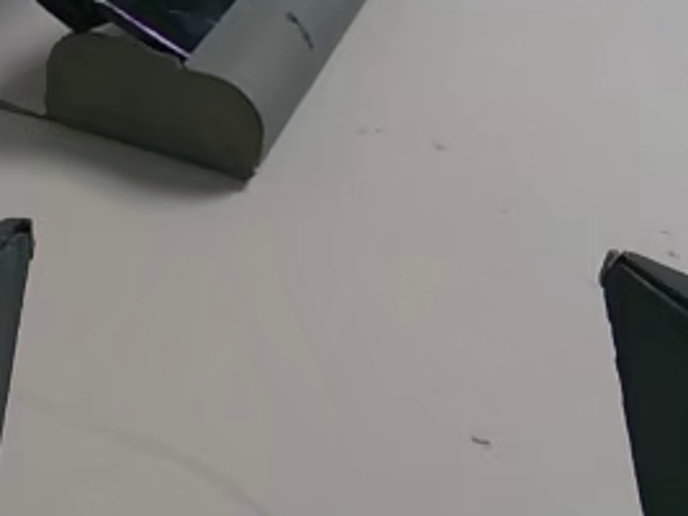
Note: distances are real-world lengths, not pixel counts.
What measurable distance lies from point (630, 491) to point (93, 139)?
14.5 centimetres

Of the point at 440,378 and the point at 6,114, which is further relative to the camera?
the point at 6,114

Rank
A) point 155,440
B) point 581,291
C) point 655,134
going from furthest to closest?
point 655,134, point 581,291, point 155,440

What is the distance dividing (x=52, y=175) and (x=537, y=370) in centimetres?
11.8

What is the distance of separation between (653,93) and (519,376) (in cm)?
12.0

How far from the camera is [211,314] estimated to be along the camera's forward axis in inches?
8.26

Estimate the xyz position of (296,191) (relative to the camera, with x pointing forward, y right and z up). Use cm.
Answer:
(24.2, -1.2, 1.6)

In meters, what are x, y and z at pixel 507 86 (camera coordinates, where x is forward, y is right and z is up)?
(0.285, 0.044, 0.048)

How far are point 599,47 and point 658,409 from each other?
213 mm

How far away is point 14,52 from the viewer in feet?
0.848

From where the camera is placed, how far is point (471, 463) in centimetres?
19.2

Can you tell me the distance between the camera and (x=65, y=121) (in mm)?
247

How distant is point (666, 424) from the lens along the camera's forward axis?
11.1 cm

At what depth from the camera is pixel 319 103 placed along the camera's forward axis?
268mm

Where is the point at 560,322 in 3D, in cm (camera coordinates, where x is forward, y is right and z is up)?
(22.2, 4.5, -1.3)

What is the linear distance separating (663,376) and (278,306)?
112 millimetres

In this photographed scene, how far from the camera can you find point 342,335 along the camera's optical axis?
211 mm

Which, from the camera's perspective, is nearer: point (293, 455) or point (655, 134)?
point (293, 455)

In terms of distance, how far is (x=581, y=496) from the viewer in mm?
190

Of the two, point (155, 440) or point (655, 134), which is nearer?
point (155, 440)

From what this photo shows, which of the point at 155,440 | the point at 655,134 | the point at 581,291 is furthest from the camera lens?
the point at 655,134

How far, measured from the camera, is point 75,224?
0.223 meters

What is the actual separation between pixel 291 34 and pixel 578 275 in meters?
0.089
